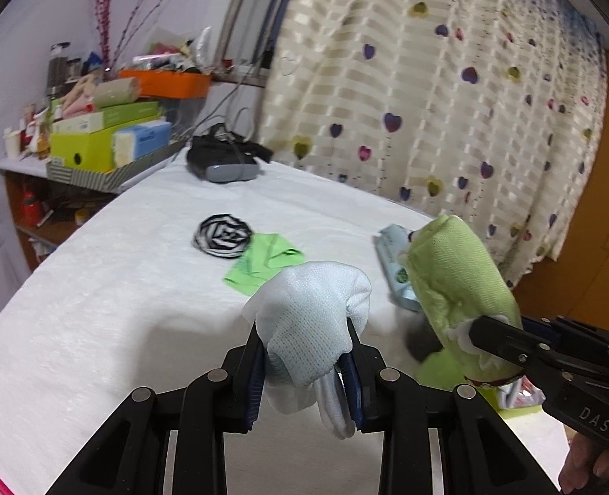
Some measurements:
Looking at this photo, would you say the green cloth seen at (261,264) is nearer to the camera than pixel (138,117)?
Yes.
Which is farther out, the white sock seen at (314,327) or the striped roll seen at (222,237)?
The striped roll.
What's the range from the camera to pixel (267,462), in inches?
5.2 inches.
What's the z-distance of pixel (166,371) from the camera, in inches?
6.5 inches.
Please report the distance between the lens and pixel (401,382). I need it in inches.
2.8 inches.
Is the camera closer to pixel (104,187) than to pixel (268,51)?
Yes.
